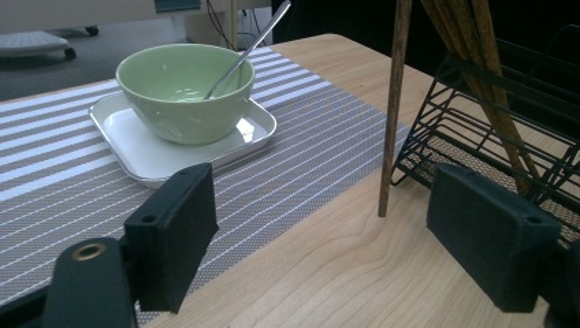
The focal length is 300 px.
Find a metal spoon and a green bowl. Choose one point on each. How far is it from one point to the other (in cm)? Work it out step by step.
Metal spoon: pixel (229, 73), depth ≈ 30.4 cm
Green bowl: pixel (167, 75), depth ≈ 30.9 cm
Difference in the image plane ≈ 6.6 cm
Depth difference = 30.9 - 30.4 = 0.5 cm
Total distance = √(difference in the image plane² + depth difference²) = √(6.6² + 0.5²) = 6.6 cm
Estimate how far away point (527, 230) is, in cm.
6.4
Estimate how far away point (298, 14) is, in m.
1.36
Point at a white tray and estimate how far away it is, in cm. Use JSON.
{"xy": [152, 157], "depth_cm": 27.5}
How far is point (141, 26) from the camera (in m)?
1.99
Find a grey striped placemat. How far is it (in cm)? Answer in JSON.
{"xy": [71, 196], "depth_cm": 23.6}
